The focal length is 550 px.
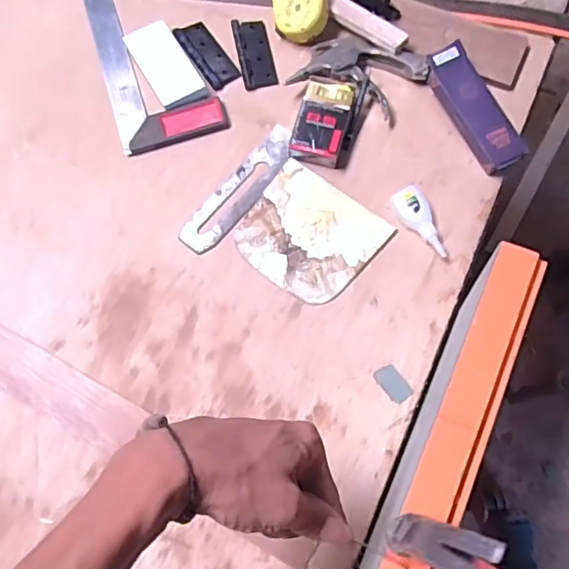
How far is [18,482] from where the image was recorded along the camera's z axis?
1.746 feet

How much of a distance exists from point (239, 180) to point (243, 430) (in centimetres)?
37.5

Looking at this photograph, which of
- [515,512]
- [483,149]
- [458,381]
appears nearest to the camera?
[458,381]

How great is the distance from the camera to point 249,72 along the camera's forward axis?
678 mm

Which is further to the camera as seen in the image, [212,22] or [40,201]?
[212,22]

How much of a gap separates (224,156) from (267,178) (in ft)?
0.198

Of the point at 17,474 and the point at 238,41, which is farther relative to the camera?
the point at 238,41

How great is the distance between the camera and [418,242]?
598 mm

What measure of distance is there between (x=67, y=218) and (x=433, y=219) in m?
0.410

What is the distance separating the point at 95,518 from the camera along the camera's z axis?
0.280m

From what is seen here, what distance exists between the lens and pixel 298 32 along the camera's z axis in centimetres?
67.6

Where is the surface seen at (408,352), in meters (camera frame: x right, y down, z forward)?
(0.126, 0.069, 0.561)

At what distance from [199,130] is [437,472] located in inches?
18.26

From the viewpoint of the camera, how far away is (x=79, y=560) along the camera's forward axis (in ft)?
0.866

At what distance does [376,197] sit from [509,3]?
13.30 inches

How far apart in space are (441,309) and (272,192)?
8.91 inches

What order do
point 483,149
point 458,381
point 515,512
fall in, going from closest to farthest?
1. point 458,381
2. point 483,149
3. point 515,512

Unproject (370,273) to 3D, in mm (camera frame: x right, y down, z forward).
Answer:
(93, -12, 595)

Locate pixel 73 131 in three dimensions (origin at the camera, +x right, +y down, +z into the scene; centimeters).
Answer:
(-25.3, -18.4, 66.3)

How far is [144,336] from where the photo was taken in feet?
1.891

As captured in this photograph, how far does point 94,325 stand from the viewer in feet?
1.906

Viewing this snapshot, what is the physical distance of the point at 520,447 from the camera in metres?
1.312

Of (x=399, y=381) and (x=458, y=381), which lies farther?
(x=399, y=381)
